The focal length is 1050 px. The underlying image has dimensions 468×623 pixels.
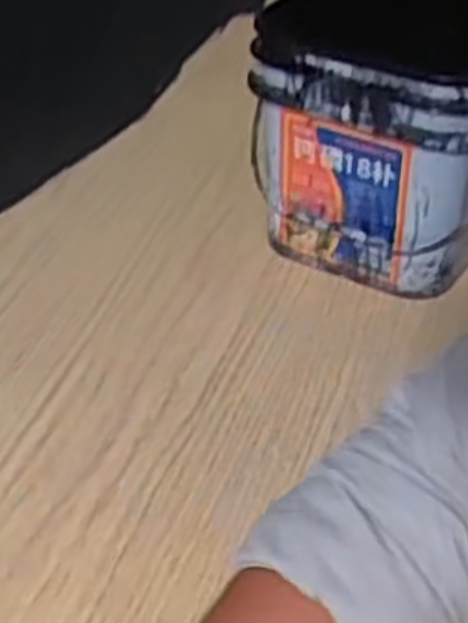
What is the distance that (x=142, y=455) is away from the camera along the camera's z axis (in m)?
0.73

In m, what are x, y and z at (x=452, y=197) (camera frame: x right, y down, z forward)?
(0.168, -0.087, 0.815)

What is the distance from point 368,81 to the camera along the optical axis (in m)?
0.79

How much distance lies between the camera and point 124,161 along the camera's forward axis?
1.04m

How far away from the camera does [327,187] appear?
854mm

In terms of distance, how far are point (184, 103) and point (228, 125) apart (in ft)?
0.25

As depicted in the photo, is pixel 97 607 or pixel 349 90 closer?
pixel 97 607

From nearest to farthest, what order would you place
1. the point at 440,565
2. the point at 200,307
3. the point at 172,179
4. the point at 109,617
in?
the point at 440,565
the point at 109,617
the point at 200,307
the point at 172,179

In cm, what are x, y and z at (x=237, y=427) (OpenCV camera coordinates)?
(0.3, 8.3, 75.2)

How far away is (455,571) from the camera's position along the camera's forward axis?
0.42 m

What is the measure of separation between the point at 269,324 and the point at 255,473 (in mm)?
164

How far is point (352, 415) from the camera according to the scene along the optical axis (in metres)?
0.77

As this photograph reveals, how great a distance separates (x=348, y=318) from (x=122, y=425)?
0.21 metres

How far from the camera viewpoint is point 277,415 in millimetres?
764

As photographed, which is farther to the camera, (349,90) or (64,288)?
(64,288)

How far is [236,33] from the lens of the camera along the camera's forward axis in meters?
1.25

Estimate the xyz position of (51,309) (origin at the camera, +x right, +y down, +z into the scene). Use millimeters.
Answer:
(-148, -1, 858)

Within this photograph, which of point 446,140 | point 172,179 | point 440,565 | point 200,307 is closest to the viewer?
point 440,565

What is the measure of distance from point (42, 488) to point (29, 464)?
0.03 metres

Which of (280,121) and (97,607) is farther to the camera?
(280,121)

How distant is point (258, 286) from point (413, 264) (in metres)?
0.13

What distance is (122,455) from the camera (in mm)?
733

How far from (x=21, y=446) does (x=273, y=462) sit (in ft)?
0.58
